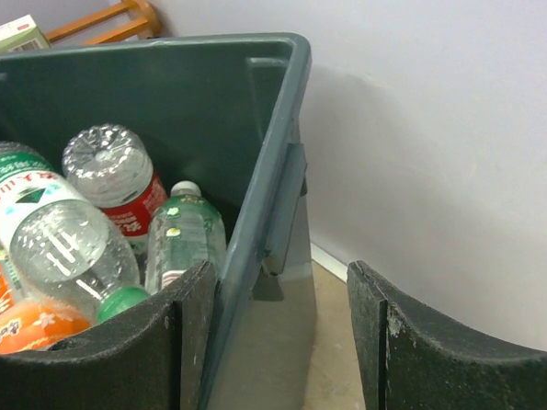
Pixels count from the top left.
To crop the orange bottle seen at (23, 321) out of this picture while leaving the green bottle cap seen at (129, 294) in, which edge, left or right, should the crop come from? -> left
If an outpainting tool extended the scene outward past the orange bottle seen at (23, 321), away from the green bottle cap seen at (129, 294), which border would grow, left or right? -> left
